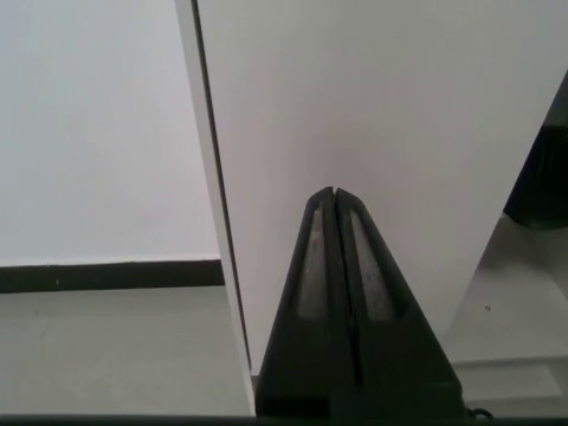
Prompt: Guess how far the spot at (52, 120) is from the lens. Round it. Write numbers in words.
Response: Fifty-six centimetres.

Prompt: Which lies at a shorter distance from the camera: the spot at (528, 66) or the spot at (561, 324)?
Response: The spot at (528, 66).

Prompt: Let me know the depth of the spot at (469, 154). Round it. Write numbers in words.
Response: Twenty-nine centimetres.

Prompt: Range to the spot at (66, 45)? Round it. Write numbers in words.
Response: Fifty centimetres.

